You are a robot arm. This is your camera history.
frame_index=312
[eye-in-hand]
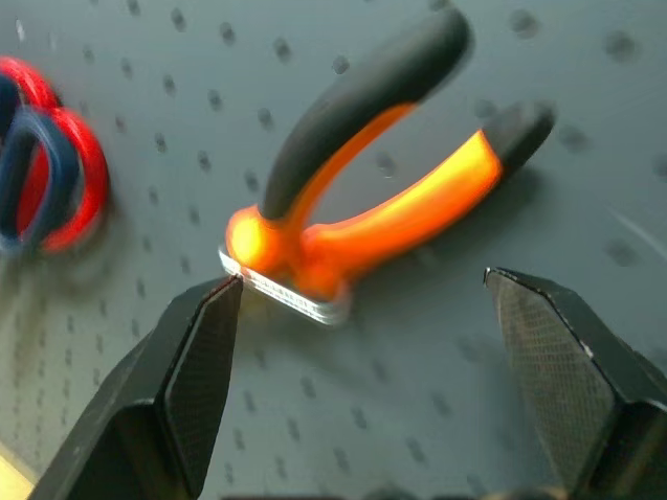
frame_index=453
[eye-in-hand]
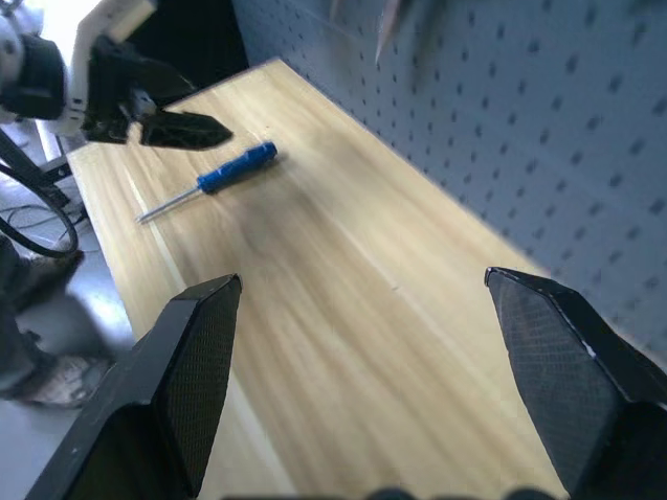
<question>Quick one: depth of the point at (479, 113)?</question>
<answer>11.4 inches or so.</answer>
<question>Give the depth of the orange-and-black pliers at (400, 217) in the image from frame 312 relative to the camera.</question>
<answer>Roughly 4.7 inches.</answer>
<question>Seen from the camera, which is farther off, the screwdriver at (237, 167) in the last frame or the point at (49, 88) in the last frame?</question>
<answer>It's the screwdriver at (237, 167) in the last frame.</answer>
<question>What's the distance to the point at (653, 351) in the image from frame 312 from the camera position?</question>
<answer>Roughly 4.5 inches.</answer>
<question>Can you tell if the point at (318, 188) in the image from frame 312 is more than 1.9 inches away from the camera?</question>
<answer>Yes</answer>
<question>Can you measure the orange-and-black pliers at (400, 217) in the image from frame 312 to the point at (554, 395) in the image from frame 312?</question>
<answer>Estimated: 2.4 inches.</answer>
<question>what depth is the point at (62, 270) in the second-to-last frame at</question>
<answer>8.4 inches from the camera.</answer>
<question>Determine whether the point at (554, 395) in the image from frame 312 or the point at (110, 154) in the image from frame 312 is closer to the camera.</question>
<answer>The point at (554, 395) in the image from frame 312, I think.</answer>
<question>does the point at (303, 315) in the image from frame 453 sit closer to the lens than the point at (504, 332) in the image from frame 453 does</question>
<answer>No</answer>
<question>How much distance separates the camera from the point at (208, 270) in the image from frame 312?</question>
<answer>Maybe 6.8 inches.</answer>
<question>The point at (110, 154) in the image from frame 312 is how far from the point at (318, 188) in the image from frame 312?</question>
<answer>My estimate is 5.3 inches.</answer>
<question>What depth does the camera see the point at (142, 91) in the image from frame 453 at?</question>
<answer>It's about 11.2 inches away.</answer>
